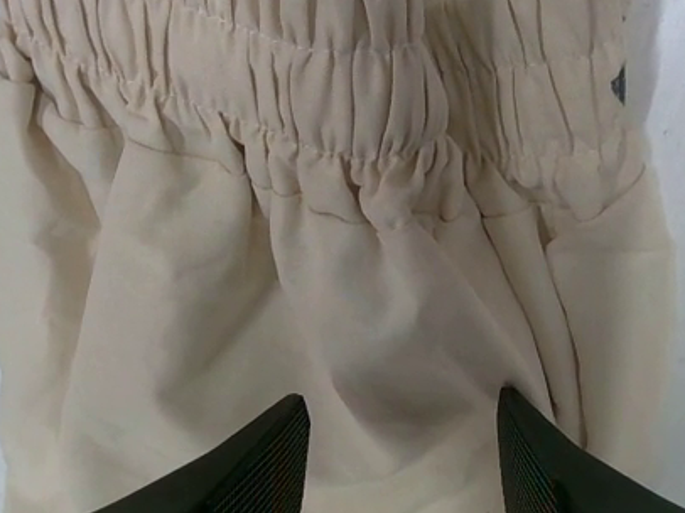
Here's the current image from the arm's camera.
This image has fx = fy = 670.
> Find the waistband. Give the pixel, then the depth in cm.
(336,59), 14.0 centimeters
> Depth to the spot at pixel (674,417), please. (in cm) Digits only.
16.0
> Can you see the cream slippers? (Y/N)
N
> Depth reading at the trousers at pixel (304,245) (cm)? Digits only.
15.3
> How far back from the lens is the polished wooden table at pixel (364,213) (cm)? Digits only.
not visible
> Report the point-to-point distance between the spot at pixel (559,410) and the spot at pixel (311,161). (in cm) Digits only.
8.4
